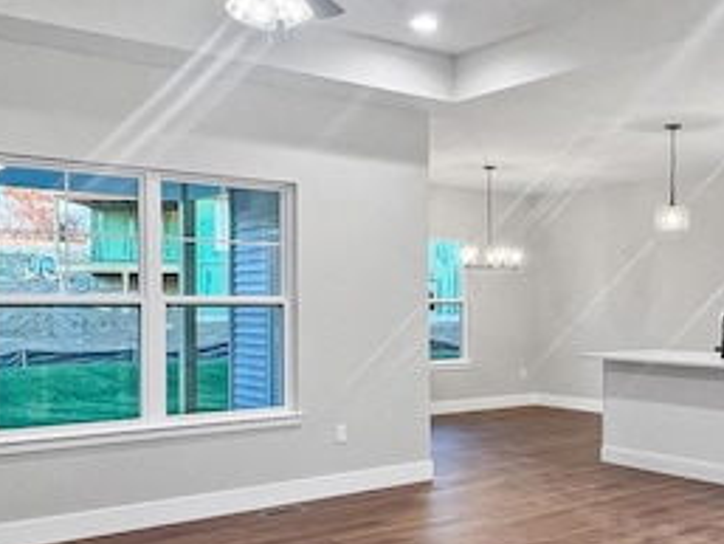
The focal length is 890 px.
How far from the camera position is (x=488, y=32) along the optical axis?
5507 mm

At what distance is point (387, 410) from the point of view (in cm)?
635

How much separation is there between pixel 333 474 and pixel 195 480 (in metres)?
0.94

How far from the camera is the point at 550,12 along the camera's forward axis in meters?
5.08

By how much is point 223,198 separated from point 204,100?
0.64 m

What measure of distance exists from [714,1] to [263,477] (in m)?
3.87

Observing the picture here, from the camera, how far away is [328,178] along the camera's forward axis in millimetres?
6139

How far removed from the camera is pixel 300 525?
5.29m

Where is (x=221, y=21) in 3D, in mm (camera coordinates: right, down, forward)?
(-728, -1367, 5270)

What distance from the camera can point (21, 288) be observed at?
531cm

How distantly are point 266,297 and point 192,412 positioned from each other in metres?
0.87

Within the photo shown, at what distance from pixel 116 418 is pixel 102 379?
24 centimetres

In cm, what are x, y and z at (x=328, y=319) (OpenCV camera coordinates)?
(-19, 33, 612)

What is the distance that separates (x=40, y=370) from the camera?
5.36 m

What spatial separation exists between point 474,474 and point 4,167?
146 inches

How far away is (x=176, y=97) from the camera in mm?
5622

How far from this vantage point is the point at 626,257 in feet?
34.0

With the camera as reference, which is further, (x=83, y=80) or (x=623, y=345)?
(x=623, y=345)

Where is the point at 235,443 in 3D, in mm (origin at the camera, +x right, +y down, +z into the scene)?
(-754, 1088, 5753)

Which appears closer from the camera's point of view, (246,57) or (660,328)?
(246,57)

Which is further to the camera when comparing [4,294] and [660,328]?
[660,328]
